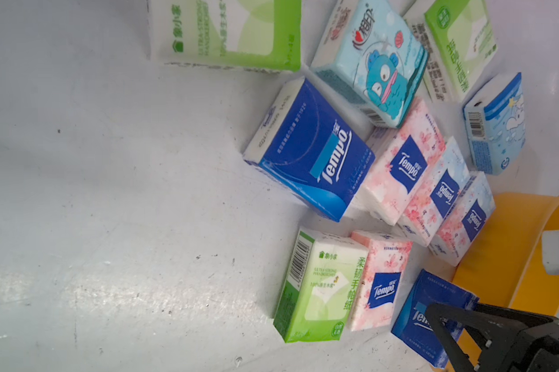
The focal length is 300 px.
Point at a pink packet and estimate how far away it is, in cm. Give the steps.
Pixel: (388, 247)
Edges: (379, 326), (381, 233)
Span in the image = √((381 - 379)² + (326 - 233)²) = 93 px
True span ≈ 7.7 cm
Distance = focal length × true span / span in the image = 300 × 7.7 / 93 = 24.8 cm
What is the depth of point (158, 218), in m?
0.169
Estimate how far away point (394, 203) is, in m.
0.219
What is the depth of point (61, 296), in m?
0.155
